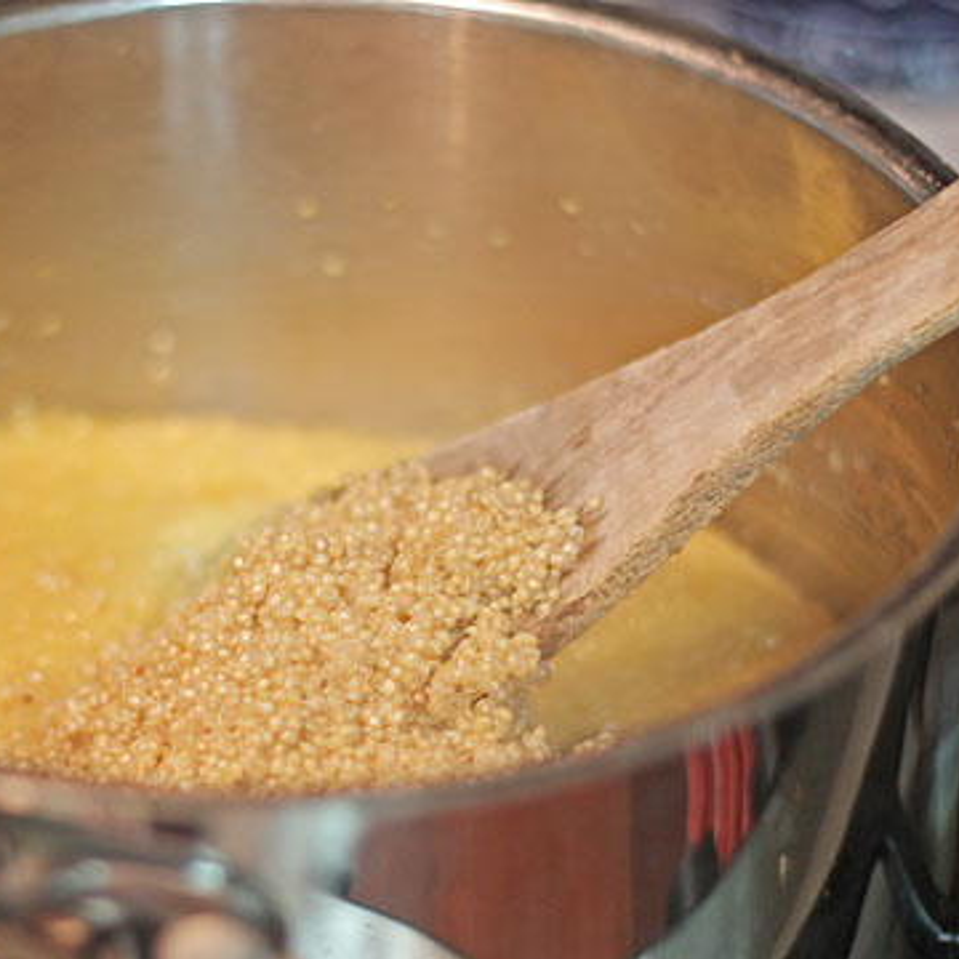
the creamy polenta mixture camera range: 414 mm
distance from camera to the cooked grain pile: 344 mm
